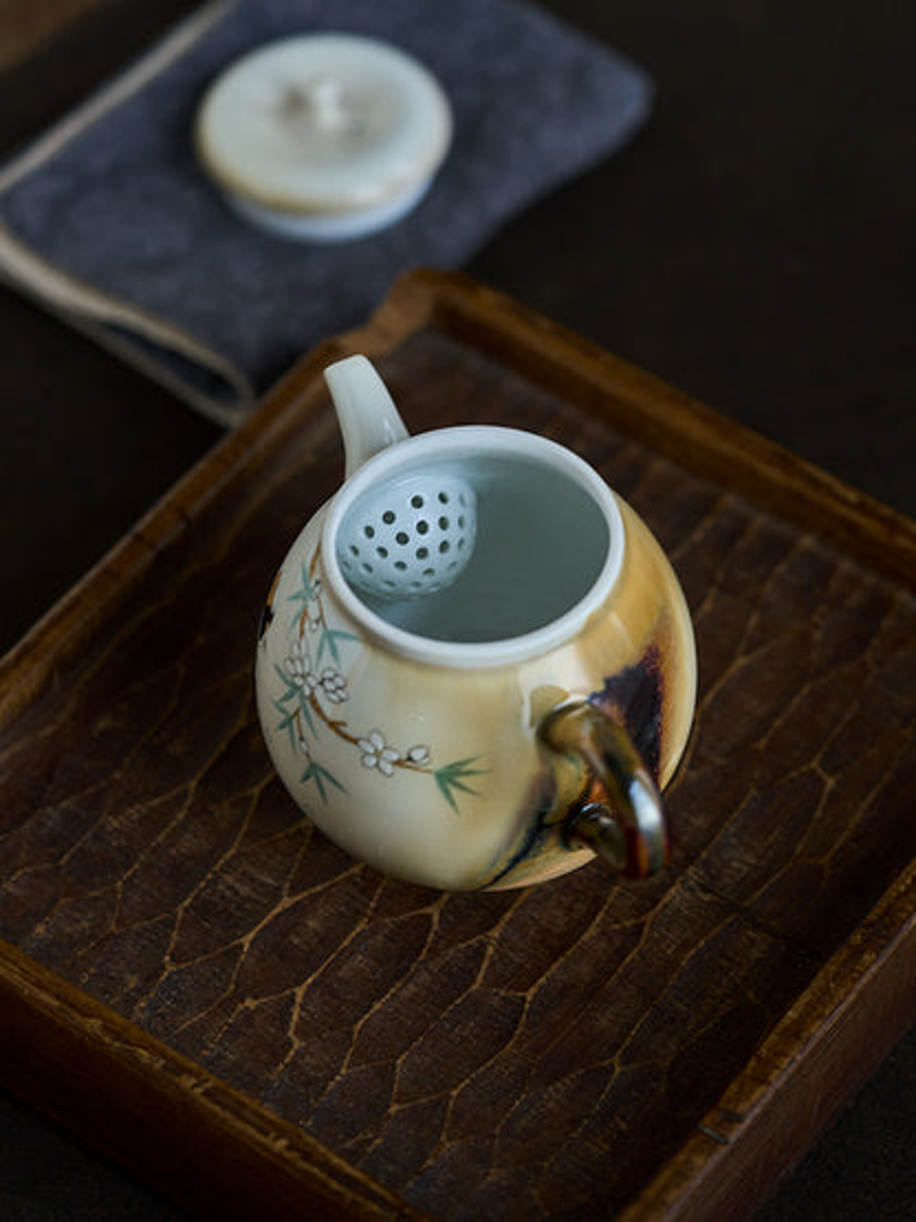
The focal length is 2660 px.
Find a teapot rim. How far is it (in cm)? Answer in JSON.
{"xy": [454, 450], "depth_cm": 52.5}
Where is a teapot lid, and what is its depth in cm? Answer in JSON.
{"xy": [324, 133], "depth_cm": 71.4}
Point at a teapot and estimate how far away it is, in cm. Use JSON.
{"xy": [476, 657], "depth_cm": 49.0}
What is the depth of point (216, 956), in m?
0.538
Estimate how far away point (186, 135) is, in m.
0.752
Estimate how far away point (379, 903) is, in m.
0.548
